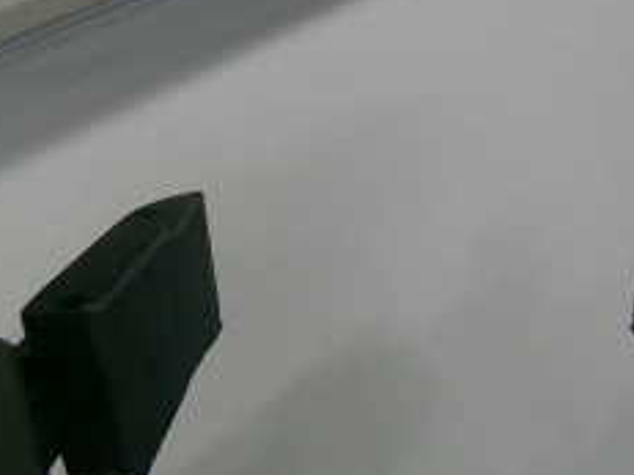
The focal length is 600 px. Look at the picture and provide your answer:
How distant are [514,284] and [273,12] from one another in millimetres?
126

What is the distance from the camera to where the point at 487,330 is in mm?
143

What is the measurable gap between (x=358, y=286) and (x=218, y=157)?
0.058 m

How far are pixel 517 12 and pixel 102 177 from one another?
0.484 feet

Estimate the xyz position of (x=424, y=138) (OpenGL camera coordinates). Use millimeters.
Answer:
(32, 30, -177)

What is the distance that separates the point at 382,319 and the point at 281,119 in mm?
72

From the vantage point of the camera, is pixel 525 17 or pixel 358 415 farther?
pixel 525 17

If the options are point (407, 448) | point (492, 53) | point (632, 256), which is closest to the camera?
point (407, 448)

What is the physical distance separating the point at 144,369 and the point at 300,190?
93 mm

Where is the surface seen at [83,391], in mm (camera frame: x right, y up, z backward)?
(-28, -19, -76)

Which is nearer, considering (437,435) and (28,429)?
(28,429)

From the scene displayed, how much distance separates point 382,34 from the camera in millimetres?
201

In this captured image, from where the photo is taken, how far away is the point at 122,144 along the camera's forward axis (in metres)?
0.181

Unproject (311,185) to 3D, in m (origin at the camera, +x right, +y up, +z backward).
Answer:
(-0.001, 0.015, -0.169)

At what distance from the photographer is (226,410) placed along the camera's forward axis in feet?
0.450

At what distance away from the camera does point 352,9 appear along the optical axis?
208 mm

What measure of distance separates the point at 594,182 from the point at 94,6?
0.170m

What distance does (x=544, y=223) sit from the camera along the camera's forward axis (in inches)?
6.24

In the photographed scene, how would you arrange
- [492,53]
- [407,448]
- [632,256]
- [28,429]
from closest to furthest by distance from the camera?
[28,429]
[407,448]
[632,256]
[492,53]

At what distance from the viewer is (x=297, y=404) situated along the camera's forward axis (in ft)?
0.449

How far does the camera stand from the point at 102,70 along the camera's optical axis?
7.78 inches

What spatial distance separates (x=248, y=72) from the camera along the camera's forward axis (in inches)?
7.63

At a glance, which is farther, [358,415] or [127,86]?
[127,86]
